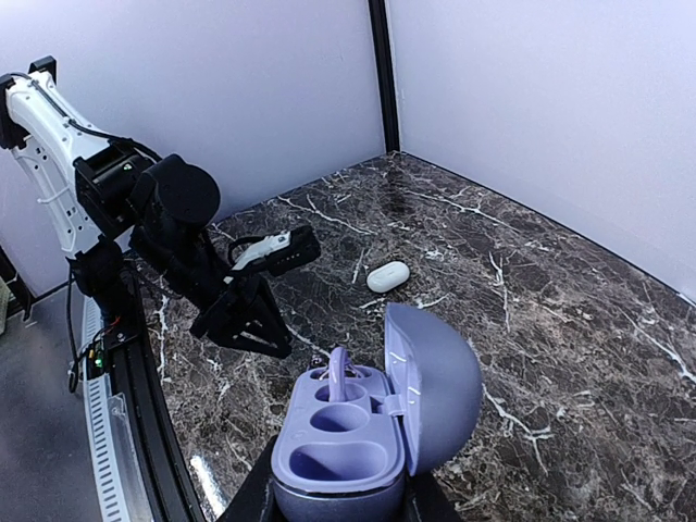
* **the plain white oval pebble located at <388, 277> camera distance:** 0.535 m.
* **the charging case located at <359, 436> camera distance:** 0.072 m.
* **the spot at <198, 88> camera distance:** 0.679 m.
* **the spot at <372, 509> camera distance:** 0.060 m.
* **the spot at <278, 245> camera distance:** 0.349 m.
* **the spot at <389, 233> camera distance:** 0.659 m.
